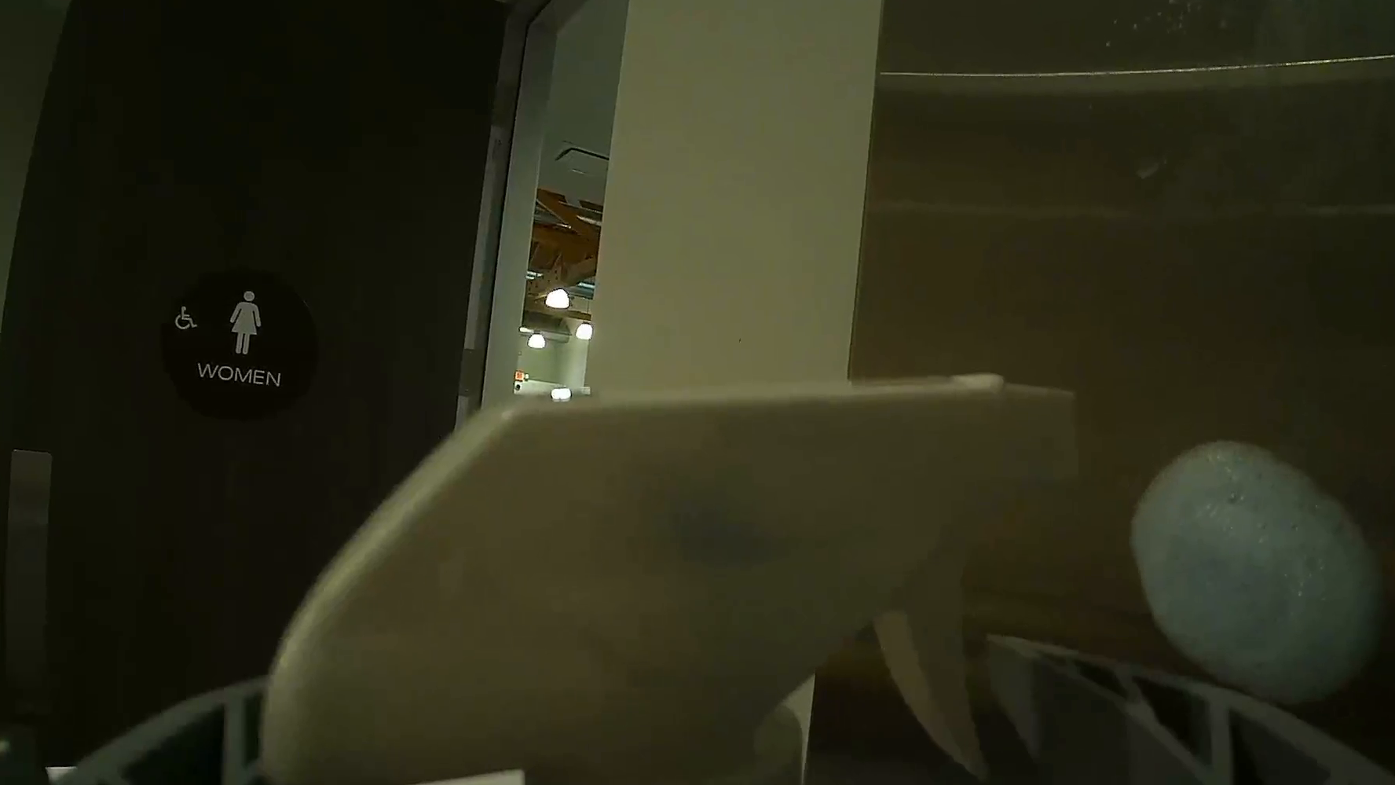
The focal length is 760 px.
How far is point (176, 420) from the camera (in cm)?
138.6
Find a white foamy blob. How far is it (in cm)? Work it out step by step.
Position in the image: (1259, 575)
Endpoints: (1149, 487), (1365, 663)
Size in the image = sqrt((1365 - 1149)^2 + (663 - 487)^2) = 279 px
Physical size ≈ 4.2 cm
Depth = focal length * physical size / size in the image = 760 * 4.2 / 279 = 11.4 cm
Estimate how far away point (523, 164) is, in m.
1.812
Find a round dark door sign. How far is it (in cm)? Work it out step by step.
Position in the image: (239, 348)
Endpoints: (162, 344), (316, 344)
Size in the image = 316 - 162 = 154 px
Physical size ≈ 29.5 cm
Depth = focal length * physical size / size in the image = 760 * 29.5 / 154 = 145.6 cm
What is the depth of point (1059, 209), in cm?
14.5
